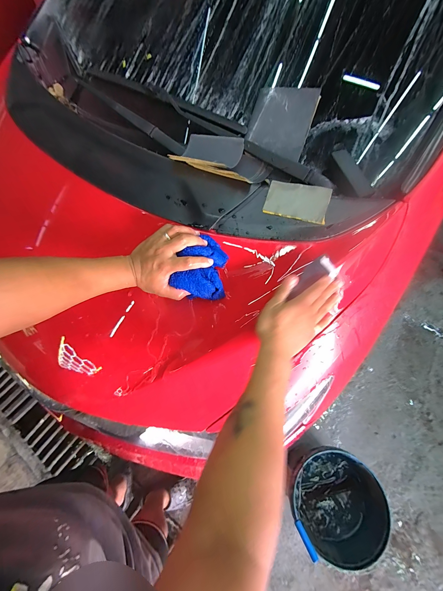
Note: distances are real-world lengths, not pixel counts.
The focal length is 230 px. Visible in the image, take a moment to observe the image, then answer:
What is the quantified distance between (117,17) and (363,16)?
2.301ft

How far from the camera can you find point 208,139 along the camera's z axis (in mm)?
543

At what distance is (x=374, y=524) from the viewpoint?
76.8 cm

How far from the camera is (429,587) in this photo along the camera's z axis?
2.949 ft

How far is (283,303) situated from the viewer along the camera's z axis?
1.225 feet

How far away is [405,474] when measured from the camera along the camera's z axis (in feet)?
3.488

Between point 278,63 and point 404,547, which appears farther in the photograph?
point 404,547

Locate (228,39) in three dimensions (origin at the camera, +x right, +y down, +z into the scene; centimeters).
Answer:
(1.8, -63.4, 56.5)

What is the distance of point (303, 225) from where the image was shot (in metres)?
0.442

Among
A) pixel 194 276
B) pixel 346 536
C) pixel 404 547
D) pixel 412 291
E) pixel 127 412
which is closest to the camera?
pixel 194 276

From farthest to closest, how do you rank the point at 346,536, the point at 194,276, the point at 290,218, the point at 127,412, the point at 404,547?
the point at 404,547 > the point at 346,536 > the point at 127,412 > the point at 290,218 > the point at 194,276

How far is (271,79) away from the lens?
1.744ft

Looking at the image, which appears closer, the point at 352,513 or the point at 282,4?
the point at 282,4

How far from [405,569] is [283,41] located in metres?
1.818

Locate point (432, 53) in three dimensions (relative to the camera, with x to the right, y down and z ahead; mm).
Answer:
(411, -473, 446)

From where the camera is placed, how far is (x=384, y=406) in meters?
1.173

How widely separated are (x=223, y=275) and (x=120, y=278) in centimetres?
19.1

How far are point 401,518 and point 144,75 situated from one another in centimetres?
188.5

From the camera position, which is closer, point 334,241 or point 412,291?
point 334,241

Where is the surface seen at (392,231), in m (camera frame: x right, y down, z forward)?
(0.316, -0.118, 0.421)

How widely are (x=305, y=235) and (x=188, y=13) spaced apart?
70.1 cm

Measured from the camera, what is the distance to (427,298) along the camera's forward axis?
1.453m

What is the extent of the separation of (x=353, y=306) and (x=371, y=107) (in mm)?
411
